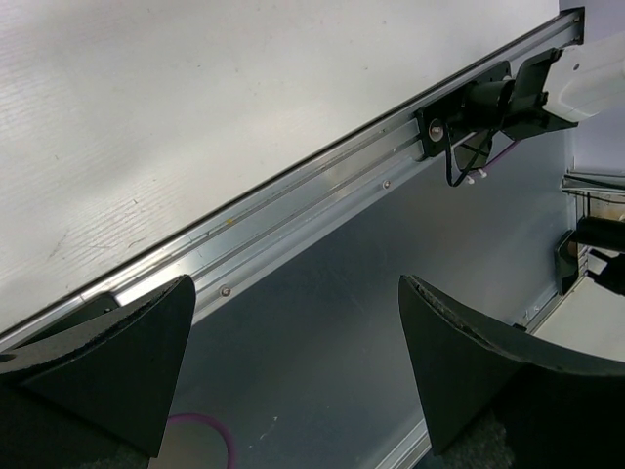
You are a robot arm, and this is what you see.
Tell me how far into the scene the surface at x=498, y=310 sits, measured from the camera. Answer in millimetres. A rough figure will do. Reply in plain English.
Relative to the camera, the surface at x=498, y=310 sits at a depth of 728 millimeters.
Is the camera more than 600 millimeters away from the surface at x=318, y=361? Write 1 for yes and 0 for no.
0
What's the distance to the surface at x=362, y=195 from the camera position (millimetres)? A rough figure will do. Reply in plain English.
Relative to the camera, the surface at x=362, y=195 sits at a depth of 481 millimeters.
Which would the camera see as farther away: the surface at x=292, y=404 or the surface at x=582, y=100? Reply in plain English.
Comparing how far the surface at x=292, y=404 and the surface at x=582, y=100 are from the camera, the farther is the surface at x=292, y=404.
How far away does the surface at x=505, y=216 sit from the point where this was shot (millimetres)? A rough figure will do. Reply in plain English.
The surface at x=505, y=216 lies at roughly 669 millimeters from the camera.
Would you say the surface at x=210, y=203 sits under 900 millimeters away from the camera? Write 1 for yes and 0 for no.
1
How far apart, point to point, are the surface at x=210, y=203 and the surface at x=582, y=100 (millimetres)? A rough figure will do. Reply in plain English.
The distance separating the surface at x=210, y=203 and the surface at x=582, y=100 is roughly 398 millimeters.
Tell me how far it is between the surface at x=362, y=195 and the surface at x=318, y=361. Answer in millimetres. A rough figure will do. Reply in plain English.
The surface at x=318, y=361 lies at a distance from the surface at x=362, y=195 of about 222 millimeters.
